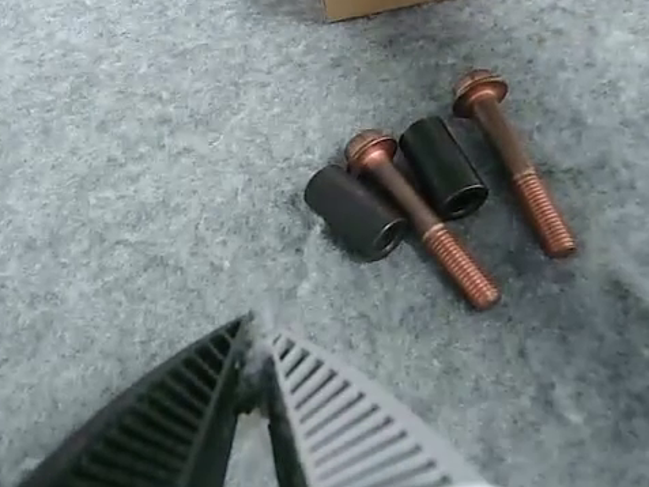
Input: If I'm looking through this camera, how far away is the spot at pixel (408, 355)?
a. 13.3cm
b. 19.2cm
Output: b. 19.2cm
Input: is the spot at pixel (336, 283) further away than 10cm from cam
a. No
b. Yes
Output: b. Yes
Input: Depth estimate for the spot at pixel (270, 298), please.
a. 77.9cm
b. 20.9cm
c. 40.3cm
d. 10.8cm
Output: b. 20.9cm
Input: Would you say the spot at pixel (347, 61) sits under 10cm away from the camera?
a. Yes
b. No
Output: b. No
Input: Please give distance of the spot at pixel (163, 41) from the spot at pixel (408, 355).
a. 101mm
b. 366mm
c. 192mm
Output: c. 192mm
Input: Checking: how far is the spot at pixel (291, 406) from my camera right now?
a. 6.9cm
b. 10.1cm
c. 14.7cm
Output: b. 10.1cm
